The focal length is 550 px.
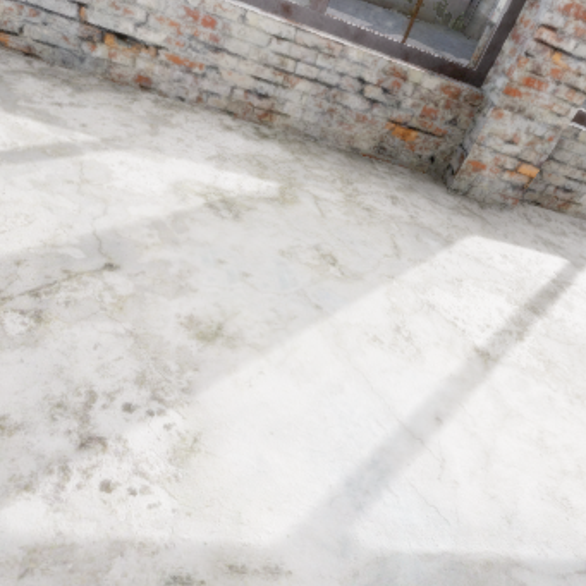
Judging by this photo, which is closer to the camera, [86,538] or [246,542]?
[86,538]

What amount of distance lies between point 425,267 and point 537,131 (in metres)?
1.54

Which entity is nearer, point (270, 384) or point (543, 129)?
point (270, 384)

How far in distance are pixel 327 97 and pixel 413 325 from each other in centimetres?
189

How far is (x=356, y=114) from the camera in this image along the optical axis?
152 inches

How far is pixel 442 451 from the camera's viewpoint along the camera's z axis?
7.03 ft

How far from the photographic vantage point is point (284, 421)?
79.9 inches

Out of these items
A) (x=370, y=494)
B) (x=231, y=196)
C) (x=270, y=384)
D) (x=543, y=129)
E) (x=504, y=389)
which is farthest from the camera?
(x=543, y=129)

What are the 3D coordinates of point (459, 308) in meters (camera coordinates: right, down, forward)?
(0.92, 0.08, 2.94)

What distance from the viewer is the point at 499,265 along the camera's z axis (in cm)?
345

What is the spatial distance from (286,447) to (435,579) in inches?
25.4

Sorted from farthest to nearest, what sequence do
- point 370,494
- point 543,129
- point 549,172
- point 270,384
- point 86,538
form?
point 549,172, point 543,129, point 270,384, point 370,494, point 86,538

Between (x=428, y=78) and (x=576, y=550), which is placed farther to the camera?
(x=428, y=78)

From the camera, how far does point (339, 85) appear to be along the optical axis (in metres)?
3.72

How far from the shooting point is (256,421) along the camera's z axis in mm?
1996

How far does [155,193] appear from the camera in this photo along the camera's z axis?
2.87 metres

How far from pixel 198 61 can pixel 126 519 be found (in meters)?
2.91

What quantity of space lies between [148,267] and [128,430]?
0.83 metres

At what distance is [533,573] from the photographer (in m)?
1.85

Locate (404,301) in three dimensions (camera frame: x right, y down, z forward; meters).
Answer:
(0.59, 0.04, 2.83)

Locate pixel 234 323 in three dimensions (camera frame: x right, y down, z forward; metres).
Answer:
(-0.23, 0.13, 2.34)

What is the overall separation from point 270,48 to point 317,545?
9.83 ft

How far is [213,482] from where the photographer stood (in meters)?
1.78
